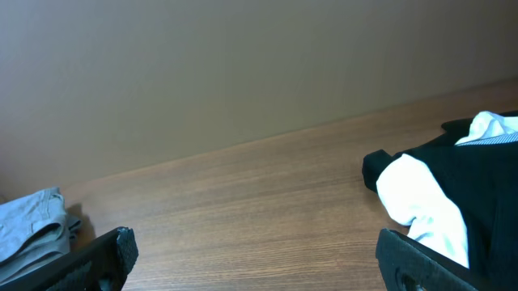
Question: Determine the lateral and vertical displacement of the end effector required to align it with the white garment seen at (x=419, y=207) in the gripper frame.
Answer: right by 6.9 in, then down by 4.3 in

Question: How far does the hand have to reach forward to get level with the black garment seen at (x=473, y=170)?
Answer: 8.2 in

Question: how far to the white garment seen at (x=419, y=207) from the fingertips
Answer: 10.3 in

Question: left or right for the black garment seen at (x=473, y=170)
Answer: right

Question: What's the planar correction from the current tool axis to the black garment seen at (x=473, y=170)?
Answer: right by 10.5 in, then down by 3.6 in

